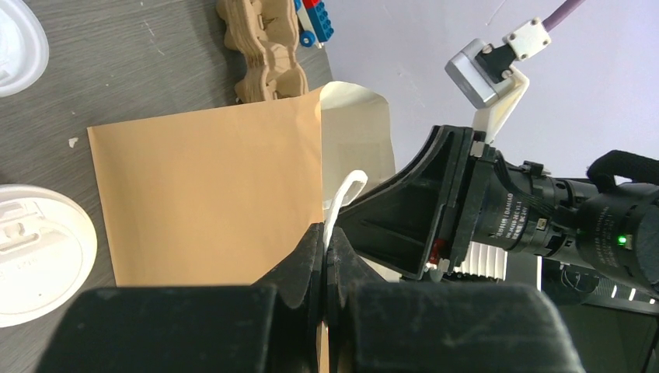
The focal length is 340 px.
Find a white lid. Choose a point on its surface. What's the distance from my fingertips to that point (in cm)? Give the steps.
Where the fingertips would meet: at (323, 228), depth ≈ 14.9 cm
White lid: at (47, 227), depth ≈ 21.8 cm
Forward = object depth − fingertip depth = 21.8 − 14.9 = 6.9 cm
Right of the fingertips ≈ -18.3 cm
Down from the fingertips ≈ 0.8 cm
Distance = √(forward² + right² + down²) = √(6.9² + (-18.3)² + 0.8²) = 19.6 cm
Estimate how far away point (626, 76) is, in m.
0.556
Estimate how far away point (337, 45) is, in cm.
71.4
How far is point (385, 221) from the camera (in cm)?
23.6
